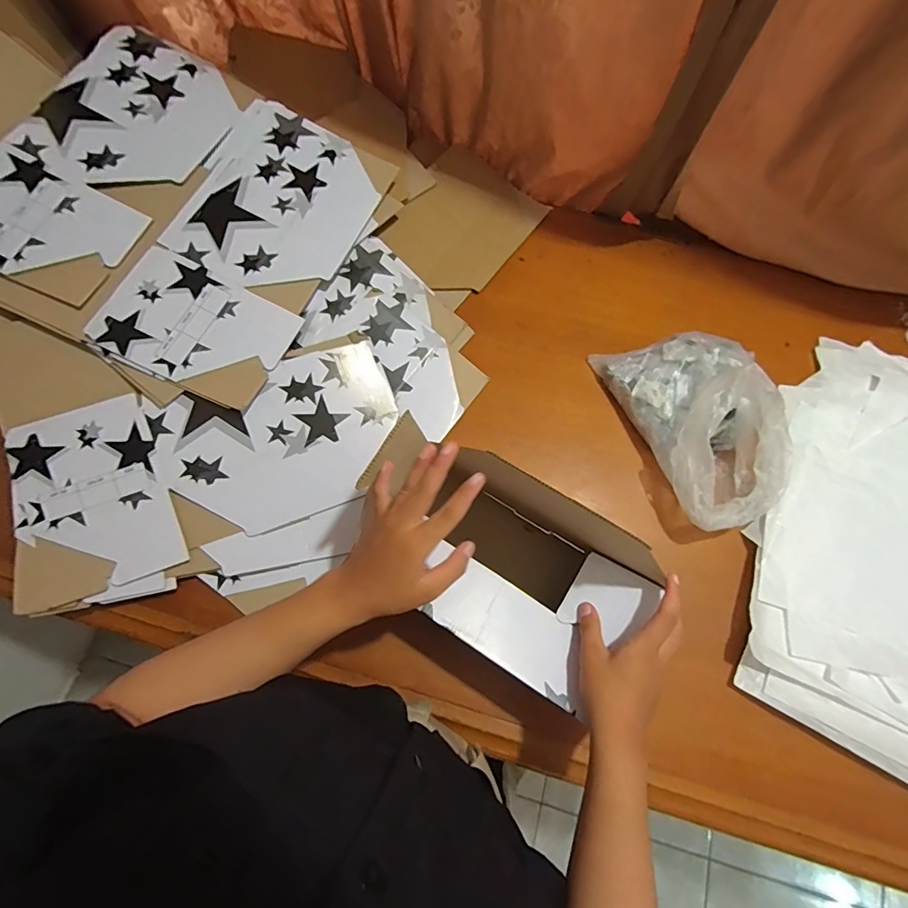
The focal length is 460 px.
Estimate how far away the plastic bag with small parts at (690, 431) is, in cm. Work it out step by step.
Endpoints: (653, 344), (763, 515)
Real span: about 25.1 cm
Span in the image = sqrt((763 - 653)^2 + (515 - 344)^2) = 203 px
Distance from the camera = focal length * real span / span in the image = 460 * 25.1 / 203 = 56.9 cm
